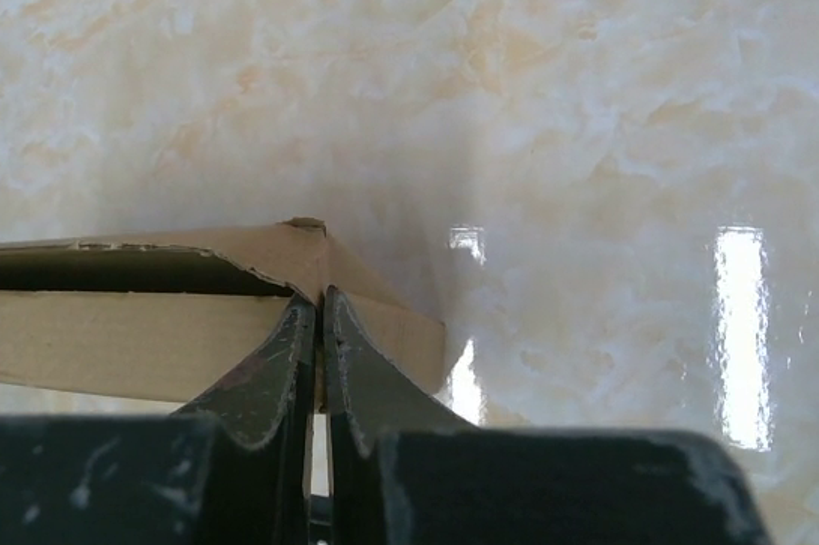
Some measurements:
Question: How far ahead of the fingertips, along the gripper's axis, is the cardboard box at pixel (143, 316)?
Answer: 0.7 centimetres

Question: Exercise: find the lateral displacement from the fingertips to the cardboard box.
Answer: Left 5.2 centimetres

